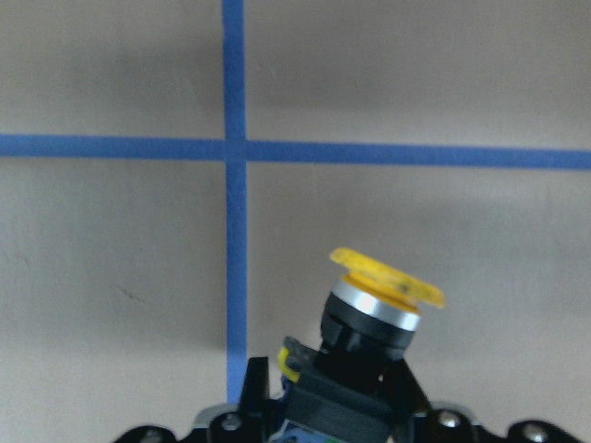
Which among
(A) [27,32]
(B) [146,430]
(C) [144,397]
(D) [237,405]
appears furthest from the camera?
(C) [144,397]

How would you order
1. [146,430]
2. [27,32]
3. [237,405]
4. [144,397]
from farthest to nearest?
[144,397] > [27,32] > [237,405] > [146,430]

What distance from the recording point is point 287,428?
134 millimetres

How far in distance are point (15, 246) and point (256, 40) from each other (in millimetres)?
149

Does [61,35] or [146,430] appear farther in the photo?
[61,35]

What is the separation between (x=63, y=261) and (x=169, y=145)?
75 mm

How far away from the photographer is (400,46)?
206mm

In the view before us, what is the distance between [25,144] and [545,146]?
0.25 meters

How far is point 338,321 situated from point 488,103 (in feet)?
0.47

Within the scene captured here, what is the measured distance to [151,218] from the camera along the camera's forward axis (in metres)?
0.21

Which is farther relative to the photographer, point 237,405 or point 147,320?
point 147,320

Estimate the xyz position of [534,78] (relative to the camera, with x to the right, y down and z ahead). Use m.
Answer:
(0.119, -0.071, 0.213)

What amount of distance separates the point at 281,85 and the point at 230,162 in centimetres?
4.4

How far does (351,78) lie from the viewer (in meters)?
0.21

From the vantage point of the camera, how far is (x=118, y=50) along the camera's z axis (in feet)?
0.65

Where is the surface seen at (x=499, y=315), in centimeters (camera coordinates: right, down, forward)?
(10.8, 5.0, 22.7)

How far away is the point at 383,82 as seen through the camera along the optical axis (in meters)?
0.21

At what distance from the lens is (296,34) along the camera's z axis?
202mm

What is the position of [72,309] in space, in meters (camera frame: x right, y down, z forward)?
(-0.108, 0.043, 0.210)

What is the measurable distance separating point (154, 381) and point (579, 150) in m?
0.25

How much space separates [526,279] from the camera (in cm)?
22.6

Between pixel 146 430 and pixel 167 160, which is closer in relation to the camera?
pixel 146 430

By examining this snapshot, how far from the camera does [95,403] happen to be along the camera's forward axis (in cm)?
21.6
